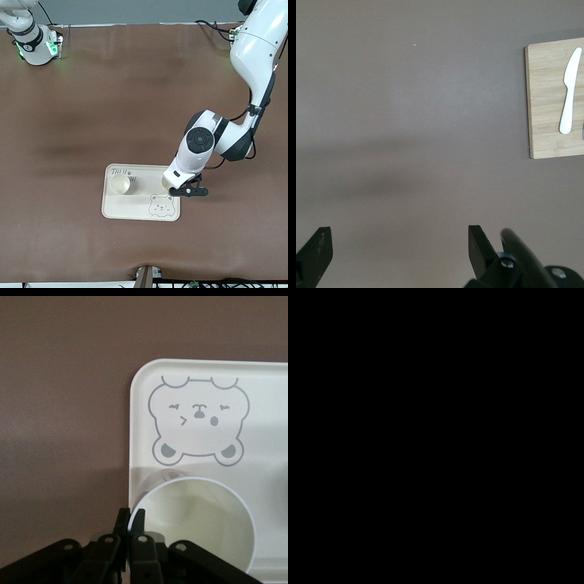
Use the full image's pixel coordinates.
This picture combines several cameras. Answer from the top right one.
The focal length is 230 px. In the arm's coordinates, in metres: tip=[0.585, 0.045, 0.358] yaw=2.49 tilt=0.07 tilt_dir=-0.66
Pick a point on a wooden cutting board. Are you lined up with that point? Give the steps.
Wooden cutting board: at (545, 120)
Where the gripper would land: (419, 153)
Gap right in the image: about 0.268 m
Gap up in the image: about 0.071 m
Image right, in the arm's axes = (cos(yaw), sin(yaw)) = (cos(2.49), sin(2.49)) = (-0.795, 0.606)
Image up, in the arm's axes = (-sin(yaw), cos(yaw)) = (-0.606, -0.795)
Move = gap right * image right + gap up * image up = 0.268 * (-0.795, 0.606) + 0.071 * (-0.606, -0.795) = (-0.256, 0.106) m
Target = tip + move = (0.585, 0.045) + (-0.256, 0.106) = (0.329, 0.151) m
Length of the move = sqrt((-0.256)^2 + 0.106^2) = 0.277 m
Lined up (within 0.02 m)? 0.277 >= 0.02, so no
